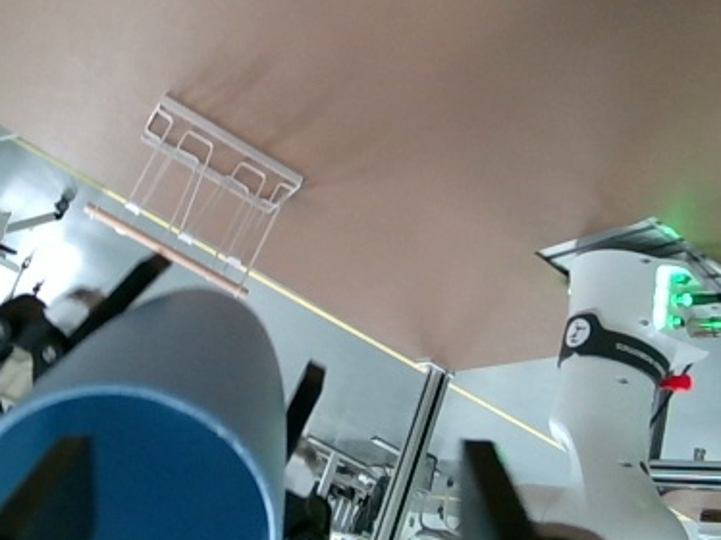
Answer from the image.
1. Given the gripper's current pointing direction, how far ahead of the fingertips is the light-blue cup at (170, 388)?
Roughly 0.022 m ahead of the tips.
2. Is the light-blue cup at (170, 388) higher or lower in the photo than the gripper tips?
The light-blue cup at (170, 388) is higher in the photo.
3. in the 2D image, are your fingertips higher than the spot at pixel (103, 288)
No.
